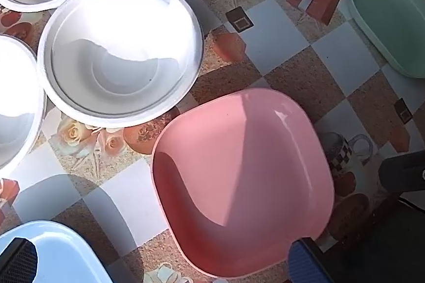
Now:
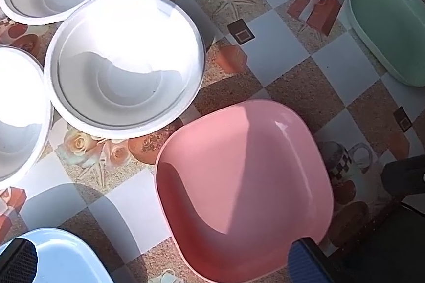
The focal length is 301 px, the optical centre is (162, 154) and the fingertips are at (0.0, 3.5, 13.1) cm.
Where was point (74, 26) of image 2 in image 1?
[68, 12]
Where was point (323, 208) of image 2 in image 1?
[323, 201]
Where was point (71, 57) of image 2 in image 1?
[64, 45]
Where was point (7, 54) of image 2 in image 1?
out of view
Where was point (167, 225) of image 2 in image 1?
[164, 217]
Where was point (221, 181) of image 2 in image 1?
[219, 172]
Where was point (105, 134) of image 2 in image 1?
[100, 123]
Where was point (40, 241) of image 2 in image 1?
[35, 234]
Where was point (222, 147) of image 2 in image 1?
[219, 137]
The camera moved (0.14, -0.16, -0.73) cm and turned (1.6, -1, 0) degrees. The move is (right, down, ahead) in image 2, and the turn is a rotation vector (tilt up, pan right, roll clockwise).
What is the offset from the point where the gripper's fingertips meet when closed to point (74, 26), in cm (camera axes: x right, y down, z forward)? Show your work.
In image 1: (68, 12)
Lens distortion: too large to triangulate
Depth: about 23.9 cm
Right of the camera: about -7.7 cm
Down from the camera: about -11.3 cm
Offset = (right, down, depth) - fingertips = (-7.7, -11.3, 23.9) - (0.0, 3.5, 13.1) = (-7.7, -14.8, 10.8) cm
Between the fingers? no
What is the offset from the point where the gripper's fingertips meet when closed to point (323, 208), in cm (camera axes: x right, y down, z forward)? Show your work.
In image 1: (323, 201)
Lens distortion: too large to triangulate
Depth: about 23.7 cm
Right of the camera: about 14.3 cm
Down from the camera: about 4.9 cm
Offset = (right, down, depth) - fingertips = (14.3, 4.9, 23.7) - (0.0, 3.5, 13.1) = (14.3, 1.4, 10.6) cm
Between the fingers? no
